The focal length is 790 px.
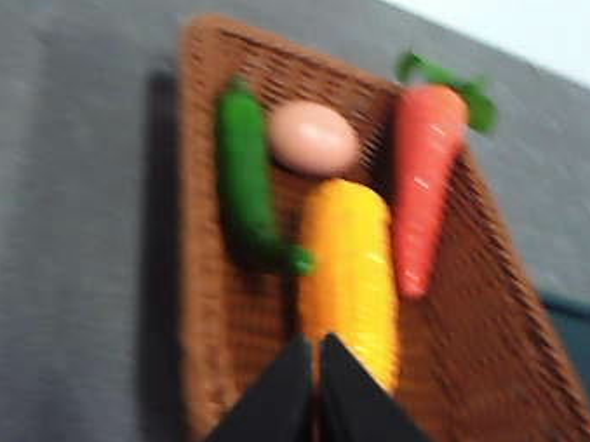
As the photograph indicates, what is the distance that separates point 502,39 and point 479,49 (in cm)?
5.2

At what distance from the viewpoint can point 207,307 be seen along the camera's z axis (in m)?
0.299

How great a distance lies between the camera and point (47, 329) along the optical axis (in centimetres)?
33.7

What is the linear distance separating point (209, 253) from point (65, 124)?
160mm

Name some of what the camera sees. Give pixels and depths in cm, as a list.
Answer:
- corn (347, 277): 36.3 cm
- green vegetable (248, 181): 40.9 cm
- peach egg-like ball (314, 138): 45.9 cm
- carrot (422, 181): 46.3 cm
- brown wicker basket (514, 399): 38.6 cm

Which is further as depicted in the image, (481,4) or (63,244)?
(481,4)

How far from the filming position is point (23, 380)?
0.316 m

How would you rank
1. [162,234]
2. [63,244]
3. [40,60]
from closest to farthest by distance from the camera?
[63,244]
[162,234]
[40,60]

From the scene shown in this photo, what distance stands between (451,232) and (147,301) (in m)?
0.189

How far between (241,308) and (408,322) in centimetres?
10.2

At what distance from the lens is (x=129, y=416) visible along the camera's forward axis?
1.075ft

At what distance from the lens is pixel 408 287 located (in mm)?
436

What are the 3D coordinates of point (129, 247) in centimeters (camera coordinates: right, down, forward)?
(-8.1, 1.3, 39.1)

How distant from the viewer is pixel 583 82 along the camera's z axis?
93.5cm

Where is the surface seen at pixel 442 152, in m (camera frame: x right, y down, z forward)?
(0.089, -0.042, 0.473)

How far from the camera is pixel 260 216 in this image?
0.394m

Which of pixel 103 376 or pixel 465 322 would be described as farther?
pixel 465 322

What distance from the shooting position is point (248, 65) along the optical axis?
0.477m
